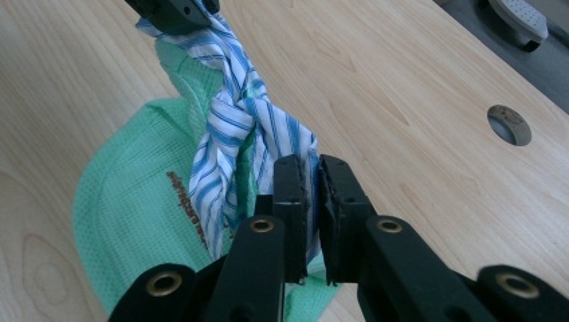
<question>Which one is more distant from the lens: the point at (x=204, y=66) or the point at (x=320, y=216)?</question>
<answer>point at (x=204, y=66)</answer>
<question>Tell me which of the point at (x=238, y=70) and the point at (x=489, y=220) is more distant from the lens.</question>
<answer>point at (x=489, y=220)</answer>
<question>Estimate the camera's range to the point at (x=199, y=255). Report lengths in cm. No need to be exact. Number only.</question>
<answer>18</answer>
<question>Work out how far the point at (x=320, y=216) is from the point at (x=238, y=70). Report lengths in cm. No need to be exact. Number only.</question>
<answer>7</answer>
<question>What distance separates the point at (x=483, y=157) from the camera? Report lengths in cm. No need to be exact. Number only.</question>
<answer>27</answer>
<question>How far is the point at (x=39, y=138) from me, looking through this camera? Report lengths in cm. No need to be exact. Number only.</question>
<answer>19</answer>
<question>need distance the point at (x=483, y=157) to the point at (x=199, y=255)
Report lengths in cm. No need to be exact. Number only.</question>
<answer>26</answer>
